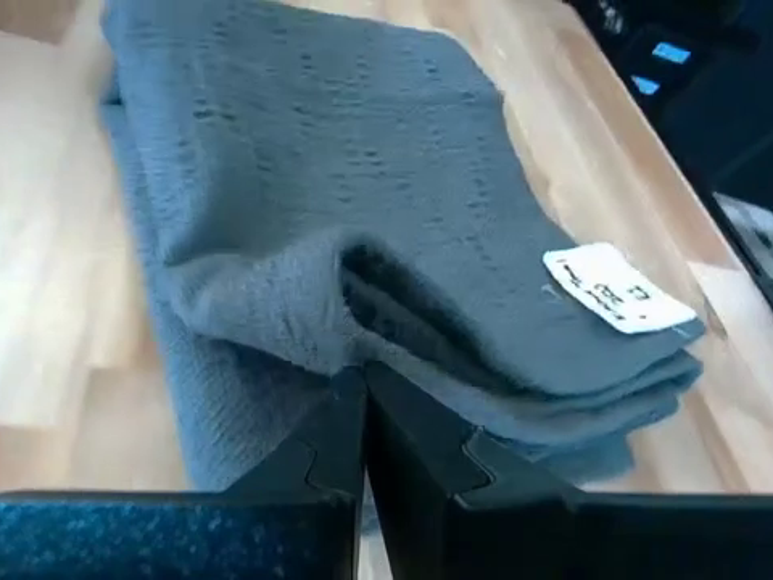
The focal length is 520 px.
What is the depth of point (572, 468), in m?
0.194
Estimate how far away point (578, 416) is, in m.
0.177
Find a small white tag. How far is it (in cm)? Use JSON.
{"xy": [591, 268], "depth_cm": 21.9}
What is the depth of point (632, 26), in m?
0.572
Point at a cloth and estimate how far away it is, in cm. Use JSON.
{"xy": [269, 216], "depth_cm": 19.1}
